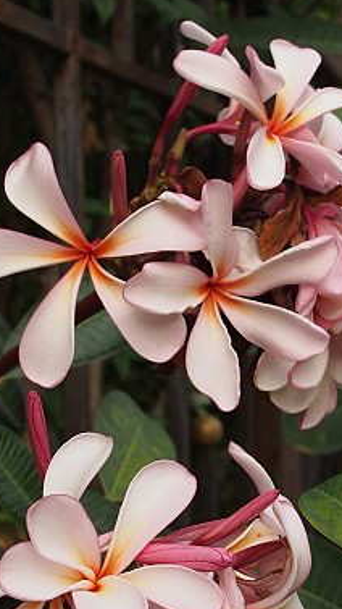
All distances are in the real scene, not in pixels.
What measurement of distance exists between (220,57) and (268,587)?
0.27 metres

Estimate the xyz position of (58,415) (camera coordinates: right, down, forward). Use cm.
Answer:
(-16, 16, 156)

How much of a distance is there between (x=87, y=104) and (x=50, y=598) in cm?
146

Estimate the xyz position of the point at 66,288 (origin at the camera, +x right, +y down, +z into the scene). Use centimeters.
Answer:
(-5, -1, 55)

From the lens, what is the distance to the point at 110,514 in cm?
71

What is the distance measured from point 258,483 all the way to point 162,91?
3.04 feet

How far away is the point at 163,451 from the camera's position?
0.87m

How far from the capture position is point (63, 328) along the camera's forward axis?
0.54 meters

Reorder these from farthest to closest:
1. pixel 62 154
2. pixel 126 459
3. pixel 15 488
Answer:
1. pixel 62 154
2. pixel 126 459
3. pixel 15 488

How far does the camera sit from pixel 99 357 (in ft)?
2.61

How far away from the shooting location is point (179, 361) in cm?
58

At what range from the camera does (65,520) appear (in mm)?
451

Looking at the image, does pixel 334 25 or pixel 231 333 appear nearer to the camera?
pixel 231 333

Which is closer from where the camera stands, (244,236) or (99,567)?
(99,567)

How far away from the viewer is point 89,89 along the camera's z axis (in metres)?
1.76

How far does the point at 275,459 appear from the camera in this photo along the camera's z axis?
2031mm

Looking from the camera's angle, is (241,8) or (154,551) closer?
(154,551)

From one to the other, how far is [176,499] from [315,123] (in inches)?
9.2

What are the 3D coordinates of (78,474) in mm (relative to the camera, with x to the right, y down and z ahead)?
(-41, 75, 493)

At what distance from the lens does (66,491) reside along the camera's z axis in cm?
49

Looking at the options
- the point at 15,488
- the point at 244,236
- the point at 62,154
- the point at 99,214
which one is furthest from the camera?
the point at 99,214

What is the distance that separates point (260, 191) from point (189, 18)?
2.72 ft

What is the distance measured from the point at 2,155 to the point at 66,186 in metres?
0.75
